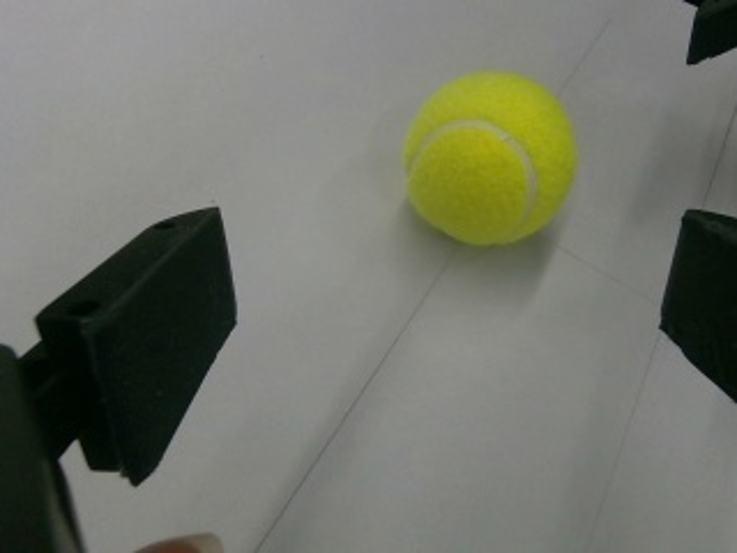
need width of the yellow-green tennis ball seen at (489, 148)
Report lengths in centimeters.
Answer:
Approximately 6.3 cm
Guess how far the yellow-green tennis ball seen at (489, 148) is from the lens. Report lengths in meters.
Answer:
Approximately 0.166 m
